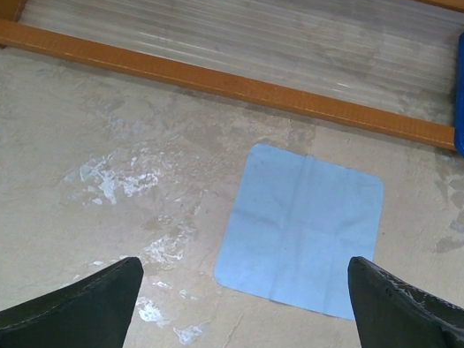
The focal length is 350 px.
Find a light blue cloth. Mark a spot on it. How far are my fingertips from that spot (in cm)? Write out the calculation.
Where the fingertips would meet: pixel (243, 264), depth: about 14.8 cm
Light blue cloth: pixel (306, 213), depth: about 31.3 cm
Forward = object depth - fingertip depth = 31.3 - 14.8 = 16.5 cm
Right of the fingertips: about 4.8 cm
Down from the fingertips: about -1.9 cm
Distance = sqrt(forward^2 + right^2 + down^2) = sqrt(16.5^2 + 4.8^2 + (-1.9)^2) = 17.3 cm
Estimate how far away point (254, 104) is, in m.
0.332
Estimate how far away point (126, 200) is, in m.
0.297
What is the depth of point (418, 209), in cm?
32.8
